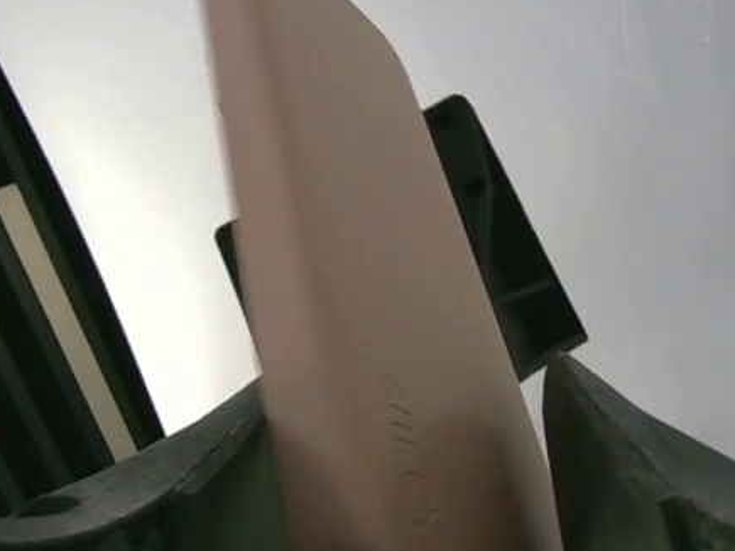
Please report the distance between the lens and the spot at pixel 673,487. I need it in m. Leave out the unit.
0.075
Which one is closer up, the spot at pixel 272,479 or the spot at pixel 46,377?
spot at pixel 272,479
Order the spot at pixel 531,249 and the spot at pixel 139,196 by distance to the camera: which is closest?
spot at pixel 531,249
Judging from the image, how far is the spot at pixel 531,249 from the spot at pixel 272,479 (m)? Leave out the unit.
0.169
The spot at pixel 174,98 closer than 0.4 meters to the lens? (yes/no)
no
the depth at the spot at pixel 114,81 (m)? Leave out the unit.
0.796
